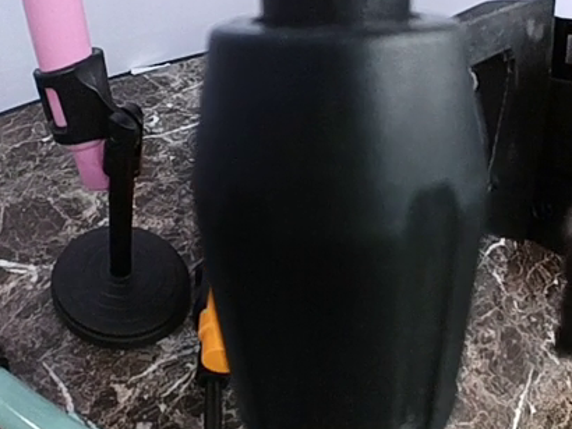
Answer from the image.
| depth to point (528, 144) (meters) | 0.12 |
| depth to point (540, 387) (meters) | 0.39 |
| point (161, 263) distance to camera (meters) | 0.37 |
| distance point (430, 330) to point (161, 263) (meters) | 0.35 |
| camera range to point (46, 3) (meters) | 0.21 |
